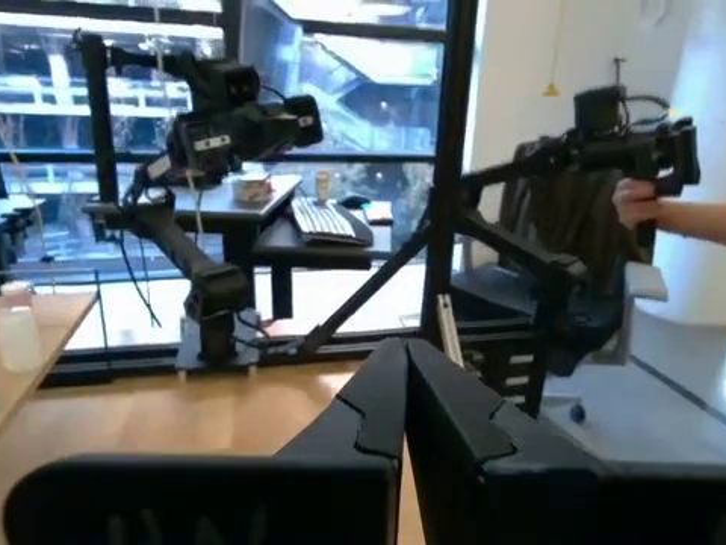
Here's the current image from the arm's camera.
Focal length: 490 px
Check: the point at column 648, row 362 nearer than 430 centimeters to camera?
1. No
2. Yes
2.
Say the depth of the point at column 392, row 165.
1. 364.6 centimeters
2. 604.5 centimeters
1.
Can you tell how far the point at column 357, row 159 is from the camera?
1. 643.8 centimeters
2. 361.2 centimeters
2.
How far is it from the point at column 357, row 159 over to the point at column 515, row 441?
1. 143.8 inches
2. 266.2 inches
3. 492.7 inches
1.
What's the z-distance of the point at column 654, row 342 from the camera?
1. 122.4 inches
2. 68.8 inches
1.
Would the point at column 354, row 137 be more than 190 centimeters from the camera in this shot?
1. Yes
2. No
1.
